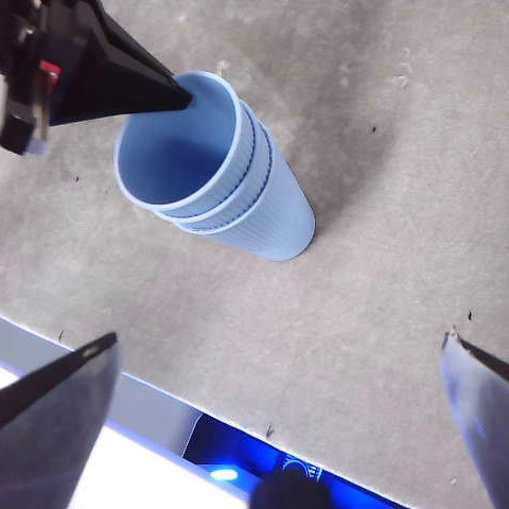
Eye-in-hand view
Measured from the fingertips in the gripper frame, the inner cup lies 6.5 cm to the left, 2.6 cm up and 17.0 cm forward.
